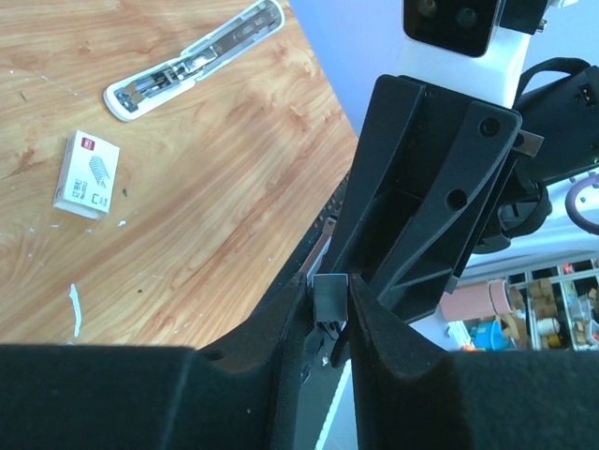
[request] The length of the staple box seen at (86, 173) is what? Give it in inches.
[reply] I make the staple box seen at (86, 173) about 2.2 inches.
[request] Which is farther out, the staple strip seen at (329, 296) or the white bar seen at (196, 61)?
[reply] The white bar.
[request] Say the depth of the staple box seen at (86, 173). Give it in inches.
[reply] Maybe 10.7 inches.
